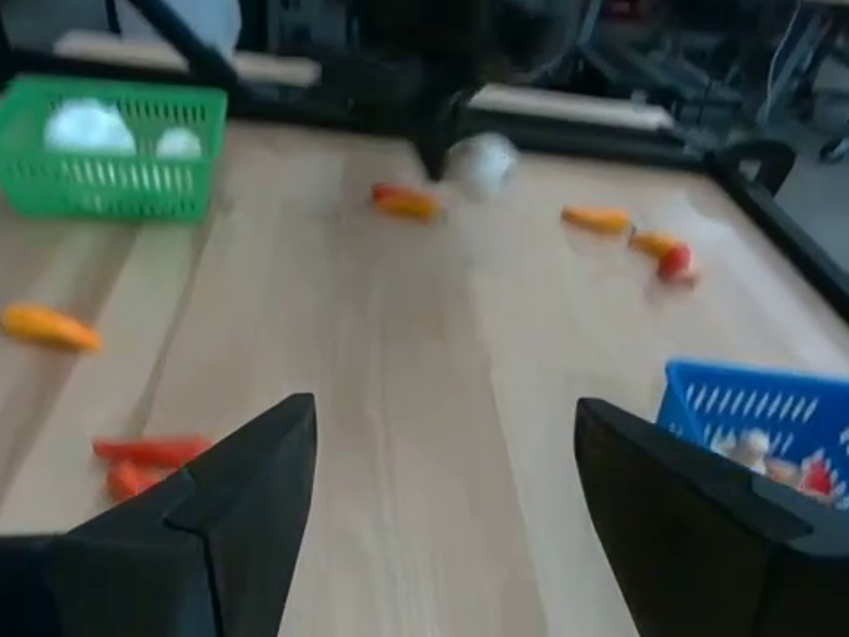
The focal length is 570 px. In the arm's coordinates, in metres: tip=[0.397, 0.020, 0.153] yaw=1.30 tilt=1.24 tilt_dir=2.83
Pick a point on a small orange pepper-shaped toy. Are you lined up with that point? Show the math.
Small orange pepper-shaped toy: pixel (29, 321)
Where the gripper would land if lowered vertically: below the image
Error right in the image ≈ -0.199 m
Error up in the image ≈ 0.166 m
Image right, in the arm's axes = (cos(yaw), sin(yaw)) = (cos(1.30), sin(1.30)) = (0.267, 0.964)
Image up, in the arm's axes = (-sin(yaw), cos(yaw)) = (-0.964, 0.267)
Move = error right · image right + error up · image up = -0.199 · (0.267, 0.964) + 0.166 · (-0.964, 0.267) = (-0.213, -0.148) m
New position = tip + move = (0.397, 0.020) + (-0.213, -0.148) = (0.184, -0.128) m
Length of the move = √((-0.213)² + (-0.148)²) = 0.259 m
Lined up (within 0.02 m)? 0.259 ≥ 0.02, so no
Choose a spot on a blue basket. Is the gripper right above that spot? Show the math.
Blue basket: pixel (823, 418)
Where the gripper would land if lowered vertically: below the image
Error right in the image ≈ 0.233 m
Error up in the image ≈ 0.129 m
Image right, in the arm's axes = (cos(yaw), sin(yaw)) = (cos(1.30), sin(1.30)) = (0.267, 0.964)
Image up, in the arm's axes = (-sin(yaw), cos(yaw)) = (-0.964, 0.267)
Move = error right · image right + error up · image up = 0.233 · (0.267, 0.964) + 0.129 · (-0.964, 0.267) = (-0.062, 0.259) m
New position = tip + move = (0.397, 0.020) + (-0.062, 0.259) = (0.335, 0.279) m
Length of the move = √((-0.062)² + 0.259²) = 0.266 m
Lined up (within 0.02 m)? 0.266 ≥ 0.02, so no
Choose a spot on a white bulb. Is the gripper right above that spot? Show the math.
White bulb: pixel (485, 156)
Where the gripper would land if lowered vertically: below the image
Error right in the image ≈ 0.059 m
Error up in the image ≈ 0.307 m
Image right, in the arm's axes = (cos(yaw), sin(yaw)) = (cos(1.30), sin(1.30)) = (0.267, 0.964)
Image up, in the arm's axes = (-sin(yaw), cos(yaw)) = (-0.964, 0.267)
Move = error right · image right + error up · image up = 0.059 · (0.267, 0.964) + 0.307 · (-0.964, 0.267) = (-0.280, 0.139) m
New position = tip + move = (0.397, 0.020) + (-0.280, 0.139) = (0.117, 0.159) m
Length of the move = √((-0.280)² + 0.139²) = 0.313 m
Lined up (within 0.02 m)? 0.313 ≥ 0.02, so no
